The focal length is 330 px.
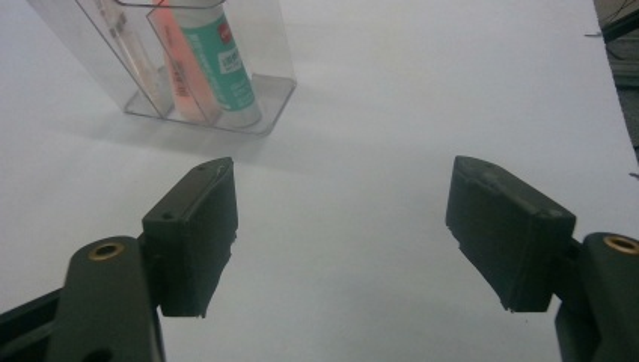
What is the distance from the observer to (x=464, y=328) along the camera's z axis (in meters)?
0.136

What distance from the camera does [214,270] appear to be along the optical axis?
0.267 feet

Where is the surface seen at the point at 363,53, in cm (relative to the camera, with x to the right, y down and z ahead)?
(3.5, -9.8, 25.2)

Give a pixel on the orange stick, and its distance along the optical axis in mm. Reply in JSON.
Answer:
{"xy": [180, 74], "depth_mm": 188}

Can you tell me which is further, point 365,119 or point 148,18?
point 365,119

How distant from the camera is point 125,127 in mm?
239

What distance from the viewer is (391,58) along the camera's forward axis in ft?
0.804

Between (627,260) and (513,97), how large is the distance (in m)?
0.174

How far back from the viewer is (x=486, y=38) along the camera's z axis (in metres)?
0.244

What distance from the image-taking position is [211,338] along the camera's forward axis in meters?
0.147

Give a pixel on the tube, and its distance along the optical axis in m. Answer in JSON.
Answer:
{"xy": [222, 71], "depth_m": 0.176}

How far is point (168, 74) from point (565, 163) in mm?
228

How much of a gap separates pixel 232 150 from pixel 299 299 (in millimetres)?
106

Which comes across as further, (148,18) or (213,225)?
(148,18)

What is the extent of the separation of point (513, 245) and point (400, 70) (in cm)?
18.8

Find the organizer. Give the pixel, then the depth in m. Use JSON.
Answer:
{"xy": [249, 106], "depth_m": 0.196}

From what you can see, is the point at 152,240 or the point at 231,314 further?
the point at 231,314

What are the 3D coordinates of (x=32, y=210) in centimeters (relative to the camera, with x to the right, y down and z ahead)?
(-18.0, 1.9, 20.4)

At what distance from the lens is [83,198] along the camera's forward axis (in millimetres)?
204

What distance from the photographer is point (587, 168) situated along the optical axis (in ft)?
0.565
